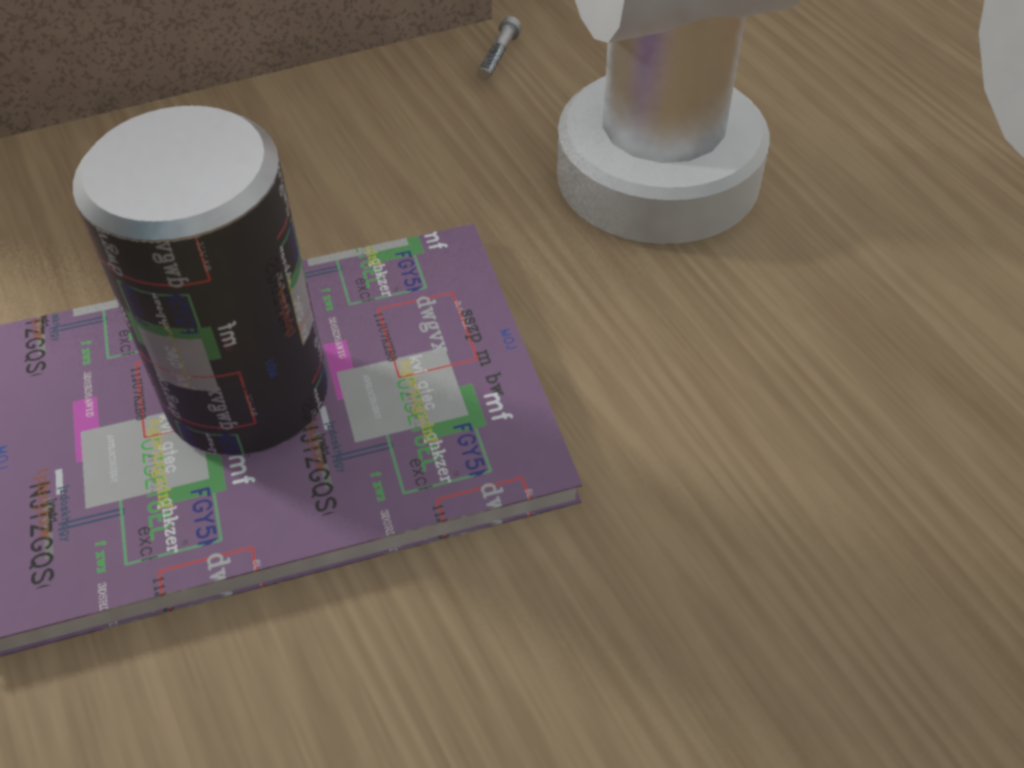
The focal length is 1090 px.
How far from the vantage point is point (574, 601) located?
0.399 metres

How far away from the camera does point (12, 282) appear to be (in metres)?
0.507

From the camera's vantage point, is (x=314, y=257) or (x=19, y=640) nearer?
(x=19, y=640)

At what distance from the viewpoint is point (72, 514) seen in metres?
0.410

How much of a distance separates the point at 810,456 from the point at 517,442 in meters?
0.119

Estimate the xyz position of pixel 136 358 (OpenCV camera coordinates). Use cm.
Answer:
(-15.9, -1.1, 45.9)

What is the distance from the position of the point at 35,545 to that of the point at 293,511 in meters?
0.095

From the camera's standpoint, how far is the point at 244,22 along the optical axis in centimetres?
58.2

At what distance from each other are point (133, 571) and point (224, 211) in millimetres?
143

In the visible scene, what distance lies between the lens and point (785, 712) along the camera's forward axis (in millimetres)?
371

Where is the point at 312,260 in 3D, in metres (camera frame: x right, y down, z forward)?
(-0.091, -0.056, 0.496)

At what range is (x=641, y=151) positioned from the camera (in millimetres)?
501

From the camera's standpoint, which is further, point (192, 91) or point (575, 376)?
point (192, 91)

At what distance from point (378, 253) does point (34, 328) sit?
153 millimetres

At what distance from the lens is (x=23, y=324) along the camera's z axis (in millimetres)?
472

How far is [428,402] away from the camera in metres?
0.442

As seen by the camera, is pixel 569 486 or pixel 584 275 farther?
pixel 584 275
